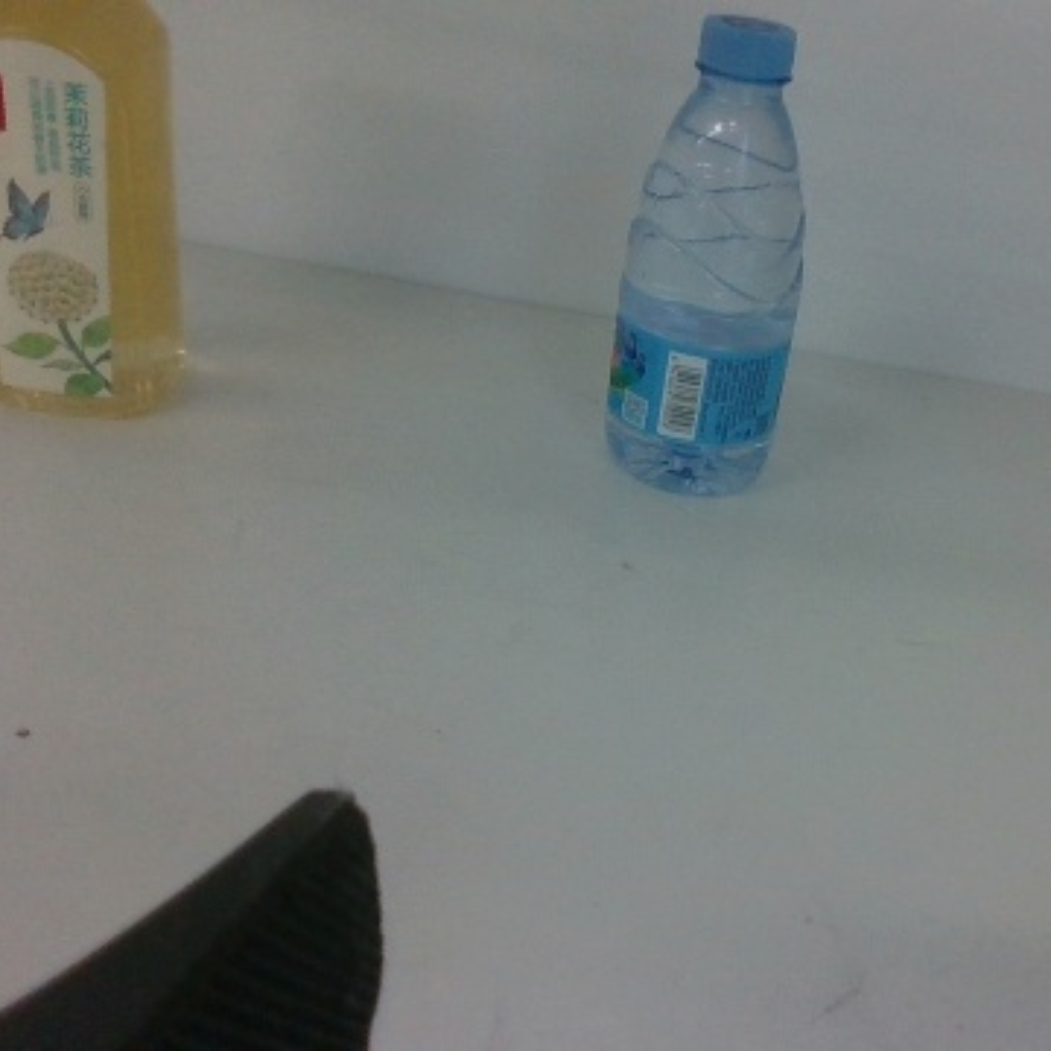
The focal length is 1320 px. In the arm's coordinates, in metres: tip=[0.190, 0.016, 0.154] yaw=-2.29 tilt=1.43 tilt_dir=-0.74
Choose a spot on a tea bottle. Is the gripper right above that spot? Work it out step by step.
Tea bottle: pixel (62, 217)
Going straight down, the gripper lands: below the picture
Offset right in the picture ≈ -0.207 m
Offset up in the picture ≈ 0.338 m
Picture right, in the arm's axes = (cos(yaw), sin(yaw)) = (cos(-2.29), sin(-2.29)) = (-0.659, -0.752)
Picture up, in the arm's axes = (-sin(yaw), cos(yaw)) = (0.752, -0.659)
Move = offset right · picture right + offset up · picture up = -0.207 · (-0.659, -0.752) + 0.338 · (0.752, -0.659) = (0.391, -0.067) m
New position = tip + move = (0.190, 0.016) + (0.391, -0.067) = (0.581, -0.051) m
Distance to move = √(0.391² + (-0.067)²) = 0.397 m
Lined up (within 0.02 m)? 0.397 ≥ 0.02, so no
